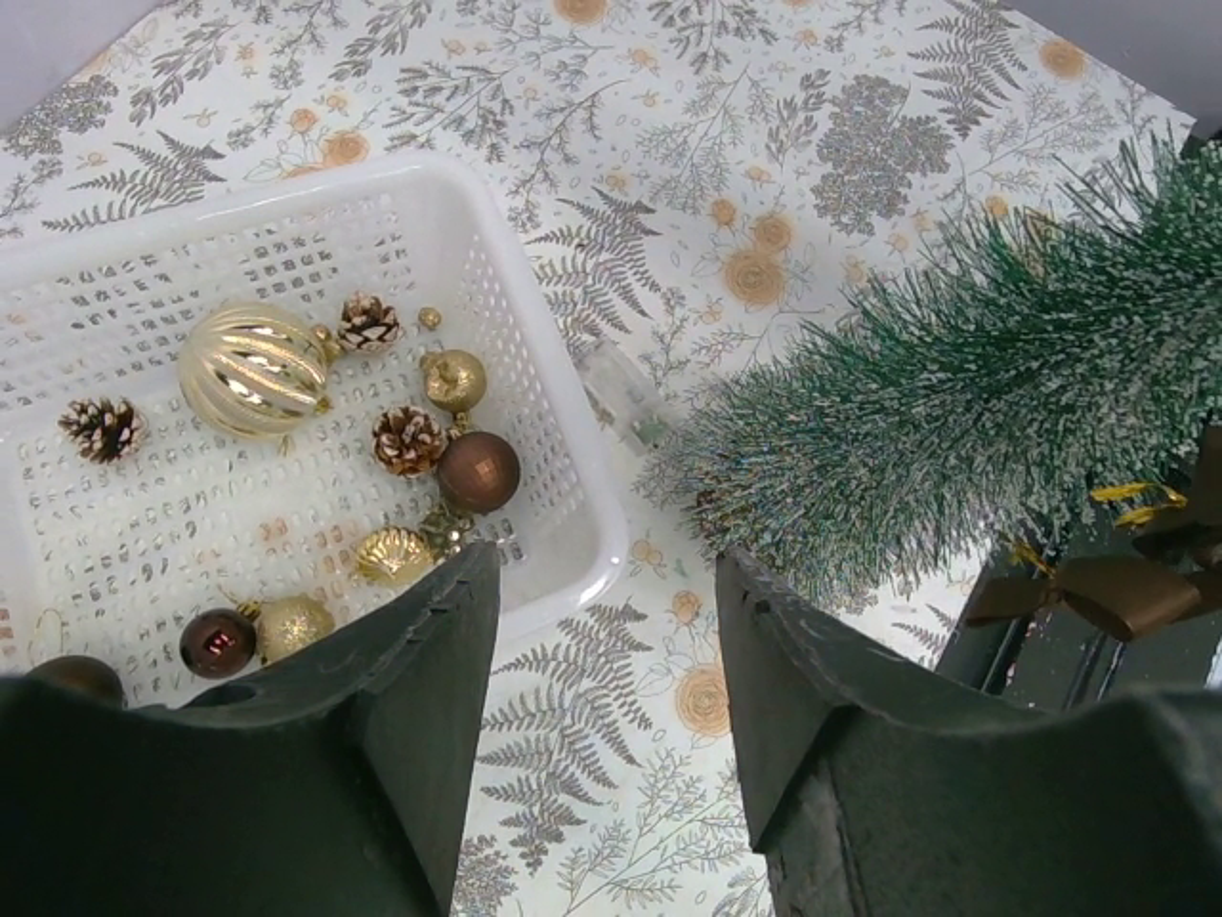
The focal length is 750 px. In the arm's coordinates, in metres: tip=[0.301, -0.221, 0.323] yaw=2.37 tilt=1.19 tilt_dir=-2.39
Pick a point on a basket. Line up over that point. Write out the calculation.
Basket: pixel (134, 545)
Where the gripper would land: (548, 661)
Error right in the picture ≈ -0.241 m
Error up in the picture ≈ 0.060 m
Picture right, in the arm's axes = (cos(yaw), sin(yaw)) = (cos(2.37), sin(2.37)) = (-0.717, 0.697)
Picture up, in the arm's axes = (-sin(yaw), cos(yaw)) = (-0.697, -0.717)
Move = error right × picture right + error up × picture up = -0.241 × (-0.717, 0.697) + 0.060 × (-0.697, -0.717) = (0.131, -0.211) m
Target = tip + move = (0.301, -0.221) + (0.131, -0.211) = (0.432, -0.432) m
Distance to move = √(0.131² + (-0.211)²) = 0.248 m
Lined up before moving (within 0.02 m)? 0.248 ≥ 0.02, so no
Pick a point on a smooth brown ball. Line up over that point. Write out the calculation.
Smooth brown ball: pixel (478, 469)
Where the gripper would land: (548, 661)
Error right in the picture ≈ -0.045 m
Error up in the picture ≈ 0.100 m
Picture right, in the arm's axes = (cos(yaw), sin(yaw)) = (cos(2.37), sin(2.37)) = (-0.717, 0.697)
Picture up, in the arm's axes = (-sin(yaw), cos(yaw)) = (-0.697, -0.717)
Move = error right × picture right + error up × picture up = -0.045 × (-0.717, 0.697) + 0.100 × (-0.697, -0.717) = (-0.037, -0.103) m
Target = tip + move = (0.301, -0.221) + (-0.037, -0.103) = (0.264, -0.324) m
Distance to move = √((-0.037)² + (-0.103)²) = 0.109 m
Lined up before moving (within 0.02 m)? 0.109 ≥ 0.02, so no
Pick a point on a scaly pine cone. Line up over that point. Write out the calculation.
Scaly pine cone: pixel (104, 428)
Where the gripper would land: (548, 661)
Error right in the picture ≈ -0.252 m
Error up in the picture ≈ 0.117 m
Picture right, in the arm's axes = (cos(yaw), sin(yaw)) = (cos(2.37), sin(2.37)) = (-0.717, 0.697)
Picture up, in the arm's axes = (-sin(yaw), cos(yaw)) = (-0.697, -0.717)
Move = error right × picture right + error up × picture up = -0.252 × (-0.717, 0.697) + 0.117 × (-0.697, -0.717) = (0.099, -0.260) m
Target = tip + move = (0.301, -0.221) + (0.099, -0.260) = (0.400, -0.481) m
Distance to move = √(0.099² + (-0.260)²) = 0.278 m
Lined up before moving (within 0.02 m)? 0.278 ≥ 0.02, so no
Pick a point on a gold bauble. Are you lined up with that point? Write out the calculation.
Gold bauble: pixel (252, 362)
Where the gripper would land: (548, 661)
Error right in the picture ≈ -0.163 m
Error up in the picture ≈ 0.144 m
Picture right, in the arm's axes = (cos(yaw), sin(yaw)) = (cos(2.37), sin(2.37)) = (-0.717, 0.697)
Picture up, in the arm's axes = (-sin(yaw), cos(yaw)) = (-0.697, -0.717)
Move = error right × picture right + error up × picture up = -0.163 × (-0.717, 0.697) + 0.144 × (-0.697, -0.717) = (0.017, -0.217) m
Target = tip + move = (0.301, -0.221) + (0.017, -0.217) = (0.318, -0.438) m
Distance to move = √(0.017² + (-0.217)²) = 0.218 m
Lined up (within 0.02 m)? 0.218 ≥ 0.02, so no
